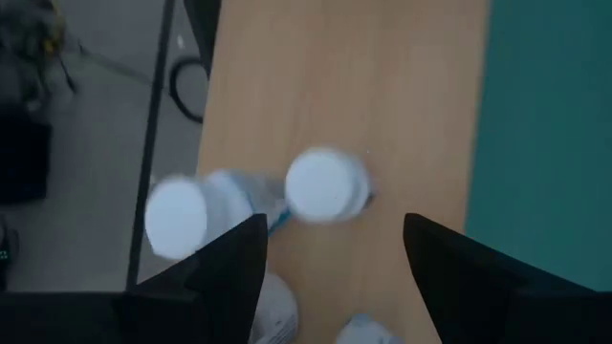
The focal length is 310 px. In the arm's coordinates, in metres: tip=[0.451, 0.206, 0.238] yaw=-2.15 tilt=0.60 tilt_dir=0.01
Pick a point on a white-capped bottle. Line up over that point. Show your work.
White-capped bottle: pixel (325, 183)
Where the gripper would land: (377, 224)
Error right in the image ≈ -0.015 m
Error up in the image ≈ 0.020 m
Image right, in the arm's axes = (cos(yaw), sin(yaw)) = (cos(-2.15), sin(-2.15)) = (-0.547, -0.837)
Image up, in the arm's axes = (-sin(yaw), cos(yaw)) = (0.837, -0.547)
Move = error right × image right + error up × image up = -0.015 × (-0.547, -0.837) + 0.020 × (0.837, -0.547) = (0.025, 0.002) m
Target = tip + move = (0.451, 0.206) + (0.025, 0.002) = (0.476, 0.208) m
Length of the move = √(0.025² + 0.002²) = 0.025 m
Already lined up (within 0.02 m)? 0.025 ≥ 0.02, so no
